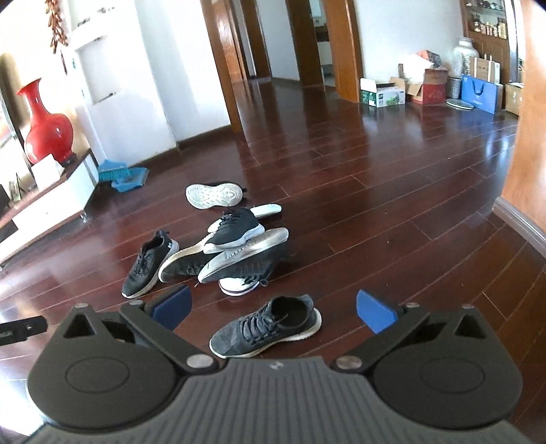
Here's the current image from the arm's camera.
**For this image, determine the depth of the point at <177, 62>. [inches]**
52

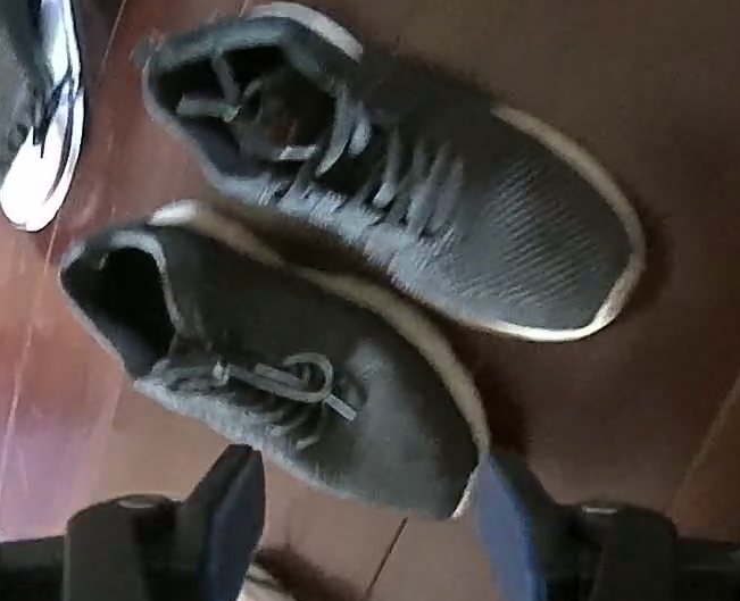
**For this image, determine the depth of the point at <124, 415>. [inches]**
24

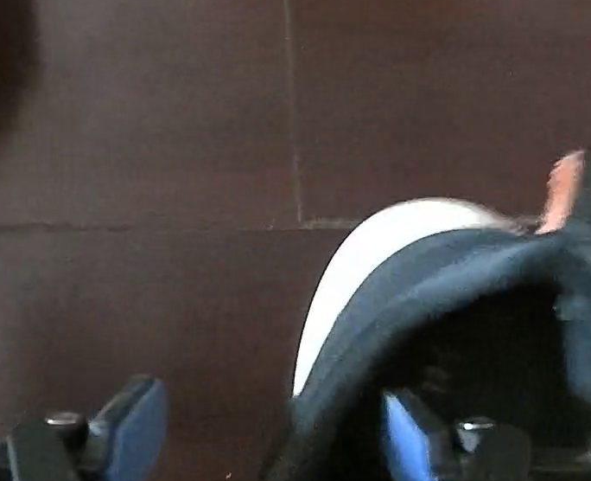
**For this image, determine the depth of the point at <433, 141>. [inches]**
9

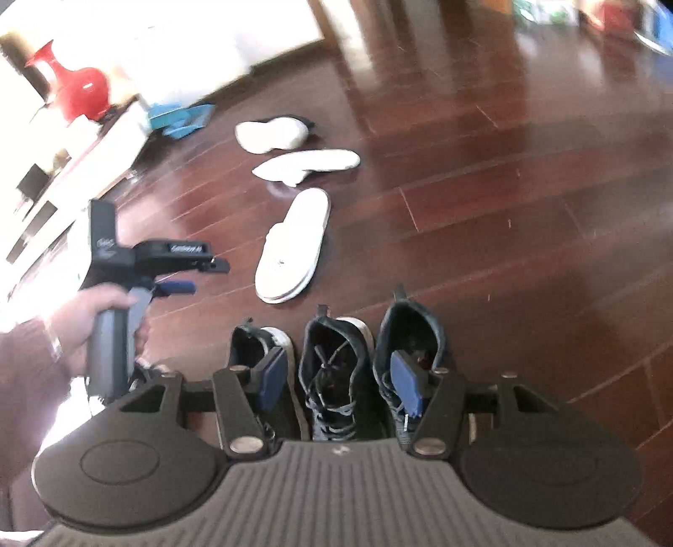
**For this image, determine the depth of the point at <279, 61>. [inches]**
52

